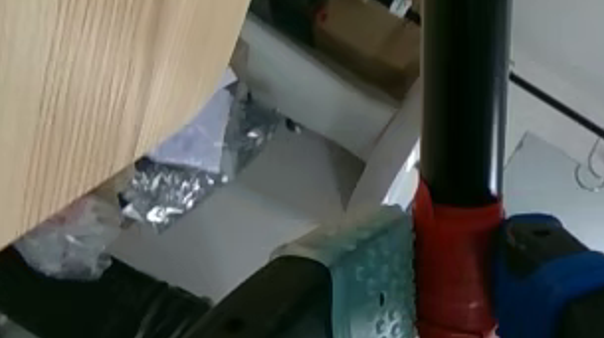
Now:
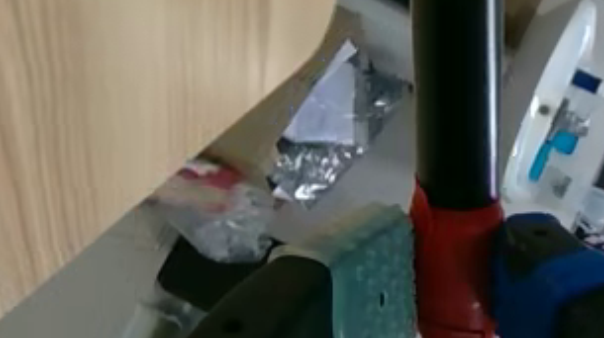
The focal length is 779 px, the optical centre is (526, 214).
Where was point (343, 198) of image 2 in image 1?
[200, 224]
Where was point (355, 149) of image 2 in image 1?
[220, 177]
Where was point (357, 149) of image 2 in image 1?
[222, 177]
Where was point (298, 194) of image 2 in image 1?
[150, 216]
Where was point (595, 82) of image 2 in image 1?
hidden
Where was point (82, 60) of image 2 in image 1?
out of view
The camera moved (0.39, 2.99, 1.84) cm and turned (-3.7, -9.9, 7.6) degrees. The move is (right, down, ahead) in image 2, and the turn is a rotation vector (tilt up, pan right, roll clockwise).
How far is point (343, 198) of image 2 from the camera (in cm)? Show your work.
In image 1: (200, 224)
Lens distortion: small
Without the rotation = (200, 224) rotated by (3.7, 9.9, -7.6) degrees = (349, 207)
Disparity in y = 207 - 198 = 9 px, too small to triangulate
Depth by eye: about 234.2 cm
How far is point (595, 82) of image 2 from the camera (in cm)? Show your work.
In image 1: hidden, so can't triangulate
Depth by eye: about 238.0 cm
